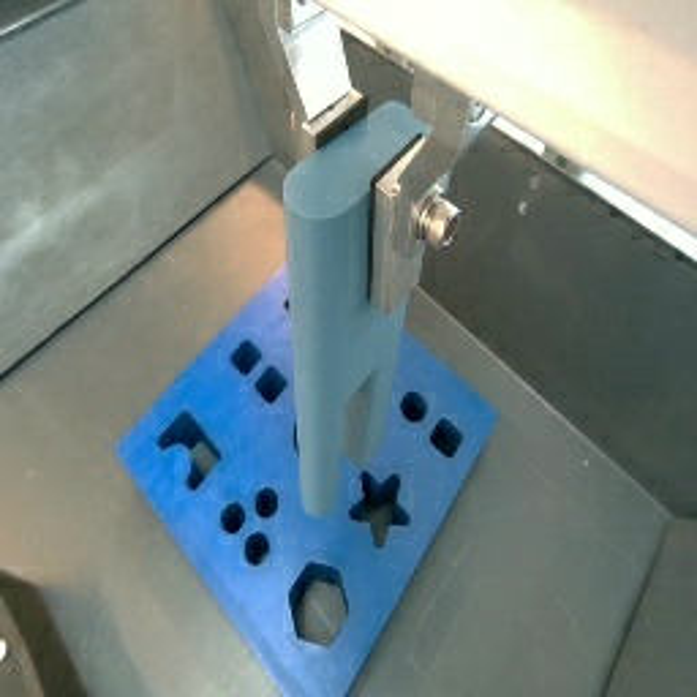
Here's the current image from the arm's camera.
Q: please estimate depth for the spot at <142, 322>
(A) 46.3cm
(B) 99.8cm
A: A
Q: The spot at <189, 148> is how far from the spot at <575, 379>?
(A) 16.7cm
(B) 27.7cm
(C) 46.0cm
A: C
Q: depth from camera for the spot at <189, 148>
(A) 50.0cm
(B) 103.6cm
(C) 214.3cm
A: A
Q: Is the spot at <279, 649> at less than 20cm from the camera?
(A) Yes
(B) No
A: B
